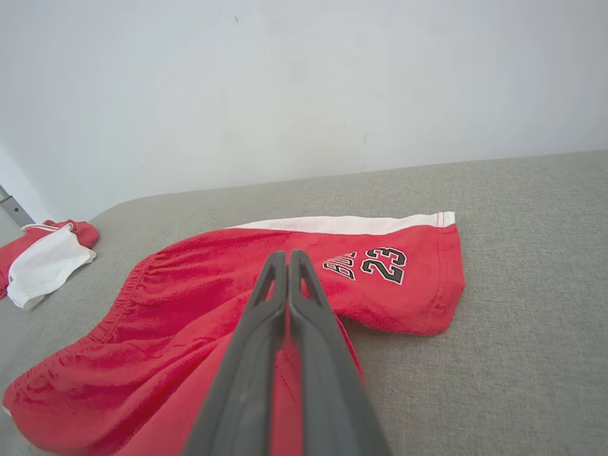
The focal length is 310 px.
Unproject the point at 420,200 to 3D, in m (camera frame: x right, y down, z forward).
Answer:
(0.131, -0.031, 0.354)

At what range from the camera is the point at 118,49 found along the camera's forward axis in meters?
0.660

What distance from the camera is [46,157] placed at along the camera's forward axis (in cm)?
91.6

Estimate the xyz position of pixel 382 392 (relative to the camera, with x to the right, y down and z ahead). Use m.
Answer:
(0.051, 0.106, 0.191)

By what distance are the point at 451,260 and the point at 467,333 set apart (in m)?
0.062

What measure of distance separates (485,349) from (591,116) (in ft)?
1.584

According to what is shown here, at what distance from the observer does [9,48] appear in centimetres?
74.3

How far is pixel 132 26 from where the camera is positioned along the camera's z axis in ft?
2.043

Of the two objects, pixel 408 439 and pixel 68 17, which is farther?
pixel 68 17

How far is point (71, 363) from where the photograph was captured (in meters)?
0.243

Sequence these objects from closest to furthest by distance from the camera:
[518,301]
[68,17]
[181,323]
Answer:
[518,301], [181,323], [68,17]

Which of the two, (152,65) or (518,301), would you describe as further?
(152,65)

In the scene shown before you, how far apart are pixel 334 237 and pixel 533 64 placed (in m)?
0.419

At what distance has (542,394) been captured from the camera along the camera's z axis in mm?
167

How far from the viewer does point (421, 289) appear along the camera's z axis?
0.225 metres

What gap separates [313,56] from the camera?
550 mm

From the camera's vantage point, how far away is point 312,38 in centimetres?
53.7

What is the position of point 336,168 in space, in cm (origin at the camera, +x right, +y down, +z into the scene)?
(6.7, -12.0, 64.4)

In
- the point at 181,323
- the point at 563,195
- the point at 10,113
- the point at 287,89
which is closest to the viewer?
the point at 181,323

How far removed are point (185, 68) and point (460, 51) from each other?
1.633ft

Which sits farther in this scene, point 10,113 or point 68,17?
point 10,113

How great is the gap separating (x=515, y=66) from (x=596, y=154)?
0.190 metres

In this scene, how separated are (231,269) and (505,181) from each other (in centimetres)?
31.1
